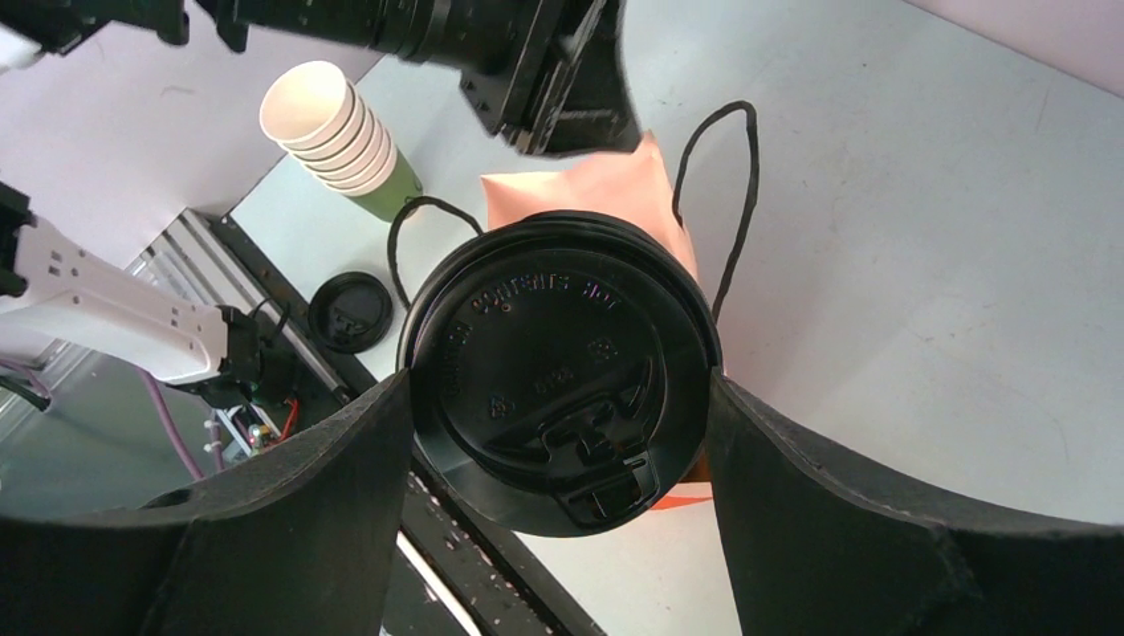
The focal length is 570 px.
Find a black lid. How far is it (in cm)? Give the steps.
Position in the image: (353, 305)
Edges: (309, 312), (393, 312)
Size in pixels = 393 - 309 = 84 px
Physical size: about 9.6 cm
Distance from the camera = focal length * physical size / size in pixels = 570 * 9.6 / 84 = 65.1 cm
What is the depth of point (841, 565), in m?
0.07
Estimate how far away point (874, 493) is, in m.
0.07
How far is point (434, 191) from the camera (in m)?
0.69
